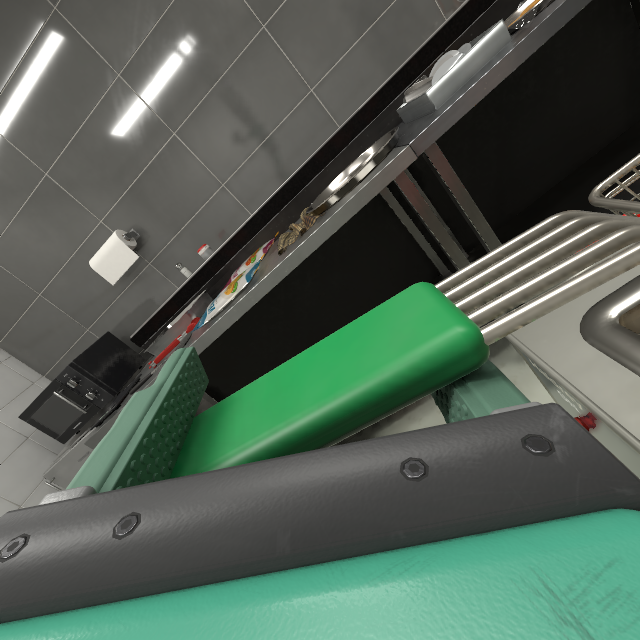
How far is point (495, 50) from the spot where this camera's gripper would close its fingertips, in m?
1.092

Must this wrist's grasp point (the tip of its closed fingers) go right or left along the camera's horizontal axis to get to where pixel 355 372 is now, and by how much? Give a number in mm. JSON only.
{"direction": "right", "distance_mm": 20}

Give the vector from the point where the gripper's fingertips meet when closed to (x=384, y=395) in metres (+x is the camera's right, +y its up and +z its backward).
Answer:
(0.027, -0.010, 0.064)

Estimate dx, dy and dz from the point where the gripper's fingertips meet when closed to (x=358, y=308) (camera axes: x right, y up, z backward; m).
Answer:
(0.205, 0.069, -1.533)

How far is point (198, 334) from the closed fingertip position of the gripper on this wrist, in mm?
1029

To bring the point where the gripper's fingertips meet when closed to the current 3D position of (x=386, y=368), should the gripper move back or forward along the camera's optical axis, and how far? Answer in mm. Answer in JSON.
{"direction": "back", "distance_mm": 63}

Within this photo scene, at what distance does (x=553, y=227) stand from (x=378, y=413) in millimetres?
83

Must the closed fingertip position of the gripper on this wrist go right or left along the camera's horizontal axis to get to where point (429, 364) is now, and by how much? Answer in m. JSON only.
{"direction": "right", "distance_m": 0.038}

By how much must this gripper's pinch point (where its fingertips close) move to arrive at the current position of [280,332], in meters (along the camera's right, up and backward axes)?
(-0.196, -0.054, -1.576)

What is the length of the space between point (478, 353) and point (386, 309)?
36 mm

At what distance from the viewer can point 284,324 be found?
1710 mm

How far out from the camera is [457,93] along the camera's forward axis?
33.92 inches

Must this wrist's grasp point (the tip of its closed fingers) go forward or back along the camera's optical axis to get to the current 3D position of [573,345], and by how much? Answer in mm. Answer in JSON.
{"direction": "forward", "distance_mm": 126}

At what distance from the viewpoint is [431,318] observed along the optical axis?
0.310ft

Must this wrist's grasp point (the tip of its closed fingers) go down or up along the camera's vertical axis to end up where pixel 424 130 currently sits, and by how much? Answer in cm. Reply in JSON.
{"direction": "up", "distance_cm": 48.1}

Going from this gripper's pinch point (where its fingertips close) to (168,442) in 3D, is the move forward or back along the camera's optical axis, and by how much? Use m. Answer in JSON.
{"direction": "back", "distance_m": 0.041}

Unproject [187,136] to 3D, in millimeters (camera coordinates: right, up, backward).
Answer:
(-629, 872, -1580)

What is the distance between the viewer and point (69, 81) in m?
1.477

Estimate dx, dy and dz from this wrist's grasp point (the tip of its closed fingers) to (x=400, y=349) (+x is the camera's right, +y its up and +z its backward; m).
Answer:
(0.032, 0.002, 0.060)
